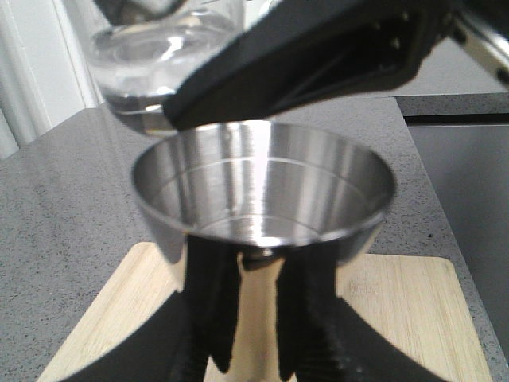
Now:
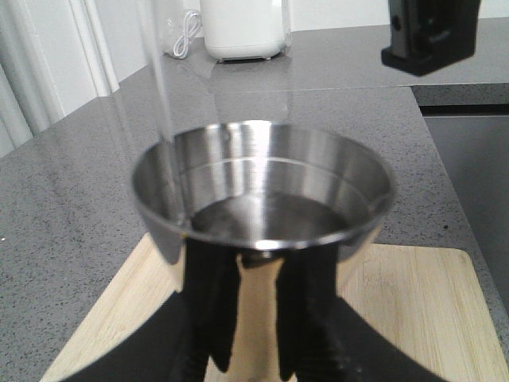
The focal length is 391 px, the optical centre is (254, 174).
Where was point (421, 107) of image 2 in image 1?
[406, 117]
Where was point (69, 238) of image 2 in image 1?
[55, 252]
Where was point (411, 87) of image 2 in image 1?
[396, 98]
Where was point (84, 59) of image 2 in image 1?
[71, 71]
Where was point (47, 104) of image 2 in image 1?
[33, 116]
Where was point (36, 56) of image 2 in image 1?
[22, 68]
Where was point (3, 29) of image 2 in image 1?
out of view
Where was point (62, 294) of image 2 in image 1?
[48, 309]
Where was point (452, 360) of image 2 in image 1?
[437, 368]
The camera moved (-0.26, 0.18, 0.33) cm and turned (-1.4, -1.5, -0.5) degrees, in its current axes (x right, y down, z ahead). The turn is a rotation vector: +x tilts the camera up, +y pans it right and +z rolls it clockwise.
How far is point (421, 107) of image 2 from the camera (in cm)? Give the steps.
In image 1: (406, 117)
Lens distortion: small
Without the rotation = (406, 117) rotated by (1.4, 1.5, 0.5) degrees = (419, 108)
Parallax in x = 419 − 421 = -2 px, too small to triangulate
Estimated depth ≈ 73.6 cm
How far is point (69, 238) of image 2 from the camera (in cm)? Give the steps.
In image 1: (55, 252)
Lens distortion: small
Without the rotation = (55, 252) rotated by (1.4, 1.5, 0.5) degrees = (68, 240)
Parallax in y = 240 − 238 = 2 px, too small to triangulate
Estimated depth ≈ 40.9 cm
